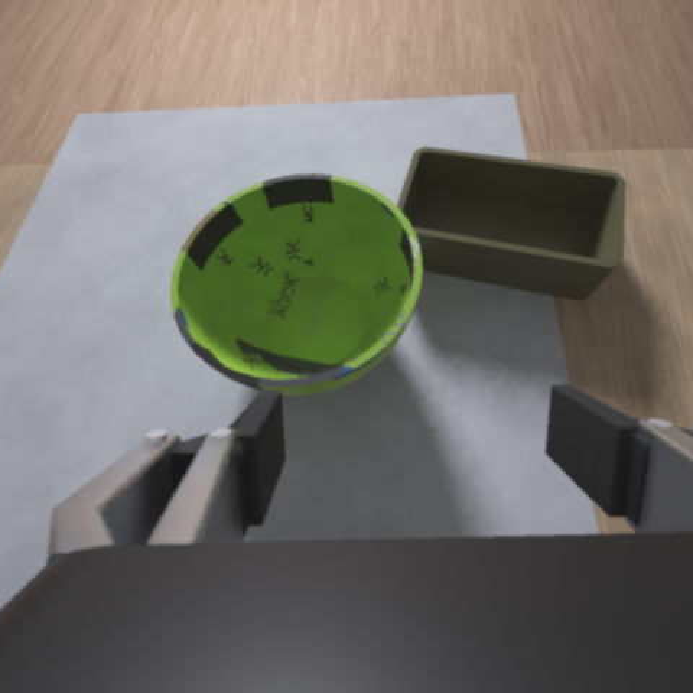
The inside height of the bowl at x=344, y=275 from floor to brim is 0.056 meters.
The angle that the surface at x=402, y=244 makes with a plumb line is 8 degrees.
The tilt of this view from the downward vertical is 25 degrees.
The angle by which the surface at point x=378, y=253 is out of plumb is 28 degrees.
